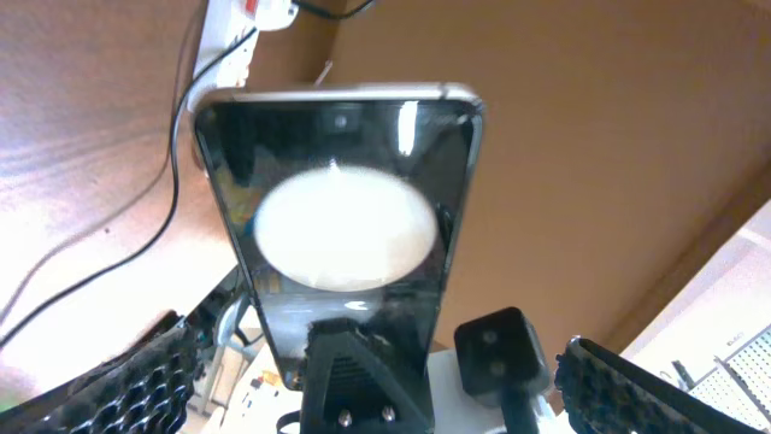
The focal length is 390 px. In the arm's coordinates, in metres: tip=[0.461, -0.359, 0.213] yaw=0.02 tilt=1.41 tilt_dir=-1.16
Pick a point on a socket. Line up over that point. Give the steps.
Socket: at (224, 45)
Spot straight below the gripper: left of the picture
Gap right in the picture ≈ 0.107 m
Gap up in the picture ≈ -0.252 m
Picture right, in the arm's axes = (cos(yaw), sin(yaw)) = (cos(0.02), sin(0.02)) = (1.000, 0.020)
Picture up, in the arm's axes = (-sin(yaw), cos(yaw)) = (-0.020, 1.000)
Move = gap right × picture right + gap up × picture up = 0.107 × (1.000, 0.020) + (-0.252) × (-0.020, 1.000) = (0.112, -0.250) m
Target = tip + move = (0.461, -0.359) + (0.112, -0.250) = (0.573, -0.609) m
Length of the move = √(0.112² + (-0.250)²) = 0.274 m
Already lined up (within 0.02 m)? 0.274 ≥ 0.02, so no
